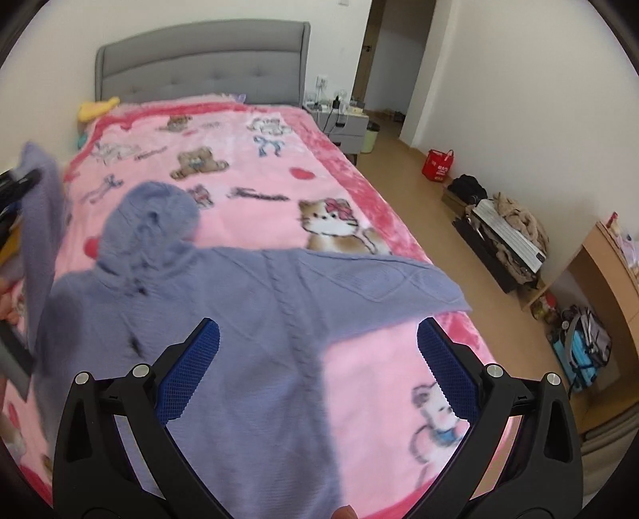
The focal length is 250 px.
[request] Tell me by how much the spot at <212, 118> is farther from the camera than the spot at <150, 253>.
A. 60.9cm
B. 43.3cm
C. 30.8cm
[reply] A. 60.9cm
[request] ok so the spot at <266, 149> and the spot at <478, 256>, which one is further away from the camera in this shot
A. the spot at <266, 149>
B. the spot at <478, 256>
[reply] B. the spot at <478, 256>
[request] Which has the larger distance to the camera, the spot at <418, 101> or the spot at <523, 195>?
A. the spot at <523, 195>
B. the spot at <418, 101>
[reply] B. the spot at <418, 101>
